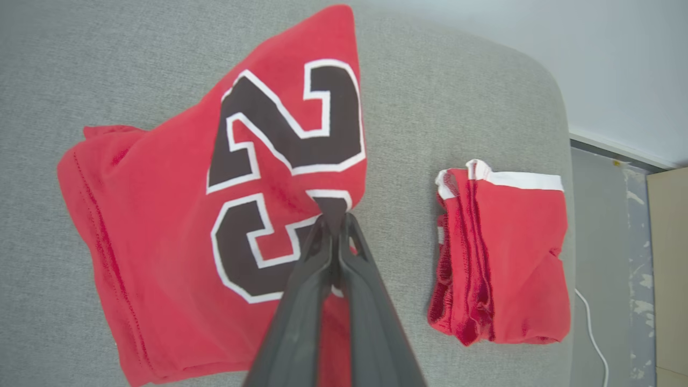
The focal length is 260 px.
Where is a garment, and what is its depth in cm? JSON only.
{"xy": [500, 294], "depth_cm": 21.2}
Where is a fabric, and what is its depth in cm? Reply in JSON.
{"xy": [110, 62], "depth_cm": 21.3}
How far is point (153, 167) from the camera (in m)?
0.17
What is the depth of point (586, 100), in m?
0.57
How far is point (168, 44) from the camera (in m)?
0.23
